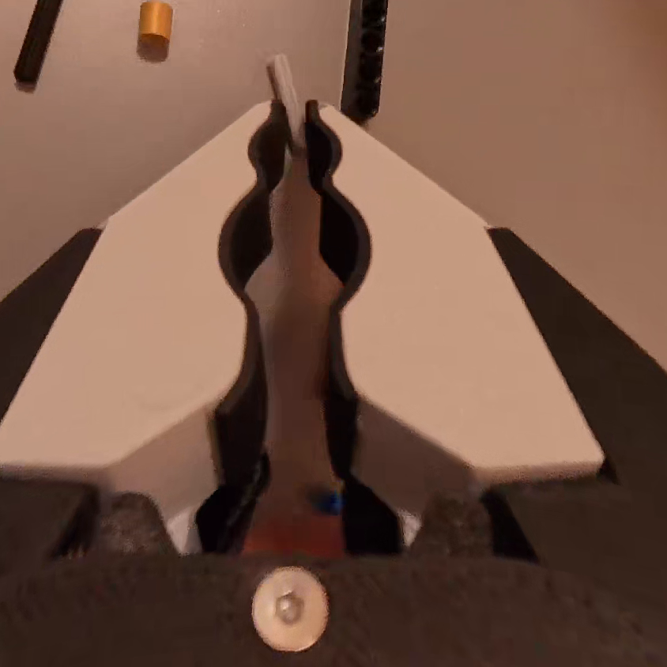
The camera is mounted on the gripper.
Between the spot at pixel column 509, row 364 and the spot at pixel column 568, row 194, the more distant from the lens is the spot at pixel column 568, row 194.
The camera's distance to the spot at pixel column 560, row 52 comes out to 0.17 meters.
In camera coordinates, the spot at pixel column 465, row 389 has a depth of 0.08 meters.
Measured point to point, the spot at pixel column 241, row 340 and the spot at pixel column 509, row 364 are 0.03 meters apart.
